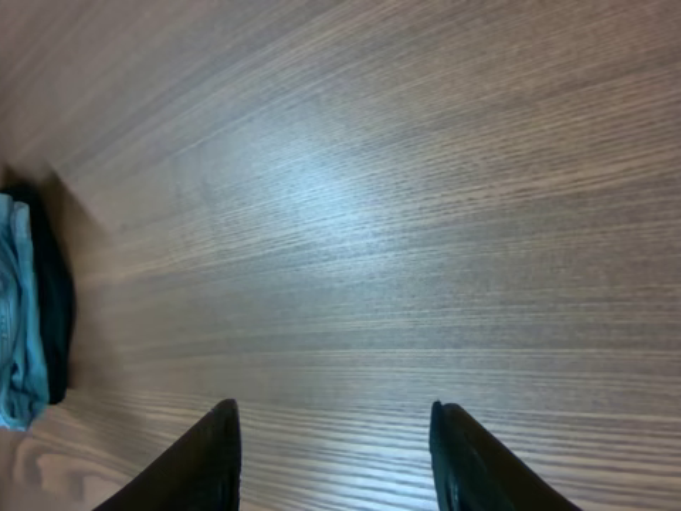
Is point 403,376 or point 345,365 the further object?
point 345,365

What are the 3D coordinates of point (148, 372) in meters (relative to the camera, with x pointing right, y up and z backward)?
(-0.196, -0.119, -0.470)

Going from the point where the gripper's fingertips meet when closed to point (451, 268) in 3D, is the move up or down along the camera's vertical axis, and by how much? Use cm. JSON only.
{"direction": "up", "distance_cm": 2.6}

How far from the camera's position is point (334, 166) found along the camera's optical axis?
32.0 cm

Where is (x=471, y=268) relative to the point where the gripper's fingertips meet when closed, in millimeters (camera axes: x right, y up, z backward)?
(77, 27, -177)

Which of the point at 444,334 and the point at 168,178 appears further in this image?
the point at 168,178

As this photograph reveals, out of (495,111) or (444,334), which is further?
(444,334)

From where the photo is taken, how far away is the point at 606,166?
228 millimetres

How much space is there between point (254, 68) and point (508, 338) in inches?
10.45

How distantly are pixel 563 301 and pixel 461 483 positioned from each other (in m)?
0.198

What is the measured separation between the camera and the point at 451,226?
276 mm

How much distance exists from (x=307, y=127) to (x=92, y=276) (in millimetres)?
332

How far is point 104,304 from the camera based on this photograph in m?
0.505

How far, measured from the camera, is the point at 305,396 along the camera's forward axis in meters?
0.354

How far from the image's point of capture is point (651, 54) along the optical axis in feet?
0.700

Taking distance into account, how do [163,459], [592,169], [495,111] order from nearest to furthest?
[163,459] < [592,169] < [495,111]

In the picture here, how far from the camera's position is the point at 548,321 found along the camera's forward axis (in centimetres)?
25.0

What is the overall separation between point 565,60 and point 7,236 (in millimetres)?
567

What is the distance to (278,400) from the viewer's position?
0.370 m

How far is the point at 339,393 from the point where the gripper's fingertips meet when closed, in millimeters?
249

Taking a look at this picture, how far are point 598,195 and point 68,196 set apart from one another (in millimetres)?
532

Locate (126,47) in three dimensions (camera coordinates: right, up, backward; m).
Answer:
(-0.204, 0.199, -0.440)

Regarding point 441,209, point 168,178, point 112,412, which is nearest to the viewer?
point 441,209

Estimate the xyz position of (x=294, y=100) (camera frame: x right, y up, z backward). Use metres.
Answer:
(-0.033, 0.113, -0.333)

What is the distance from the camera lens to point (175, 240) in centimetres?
42.5

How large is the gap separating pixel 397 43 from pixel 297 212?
0.134 meters

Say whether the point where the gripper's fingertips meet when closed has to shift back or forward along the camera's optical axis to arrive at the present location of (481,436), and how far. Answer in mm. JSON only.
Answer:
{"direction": "back", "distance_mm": 20}
